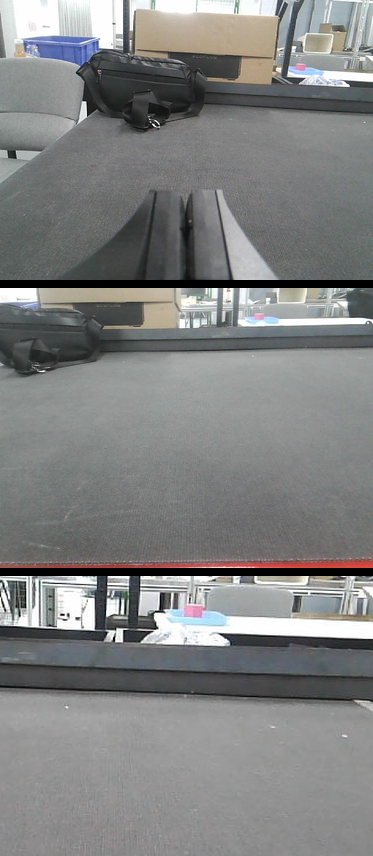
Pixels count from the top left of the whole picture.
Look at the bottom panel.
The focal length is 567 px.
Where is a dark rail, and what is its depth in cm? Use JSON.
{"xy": [116, 664], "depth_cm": 93.2}
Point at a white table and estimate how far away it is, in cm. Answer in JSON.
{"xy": [299, 625], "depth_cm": 216.6}
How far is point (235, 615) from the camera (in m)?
2.505
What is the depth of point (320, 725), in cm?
81.8
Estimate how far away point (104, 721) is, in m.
0.793
